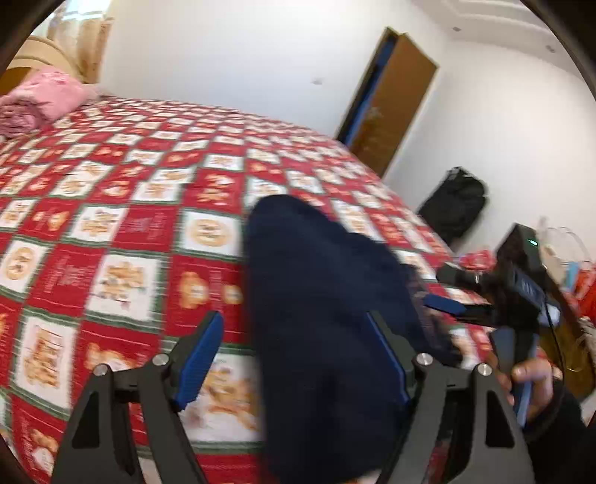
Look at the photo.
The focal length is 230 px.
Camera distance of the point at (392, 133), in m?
roughly 2.19 m
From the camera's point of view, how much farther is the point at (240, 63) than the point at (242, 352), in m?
roughly 1.28 m
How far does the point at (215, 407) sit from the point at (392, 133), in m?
roughly 2.83 m
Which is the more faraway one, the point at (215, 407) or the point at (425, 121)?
the point at (425, 121)
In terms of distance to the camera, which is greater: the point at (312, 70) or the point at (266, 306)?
the point at (312, 70)
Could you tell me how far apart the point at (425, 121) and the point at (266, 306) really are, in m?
roughly 3.01 m
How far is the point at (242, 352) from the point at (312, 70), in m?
roughly 2.43 m
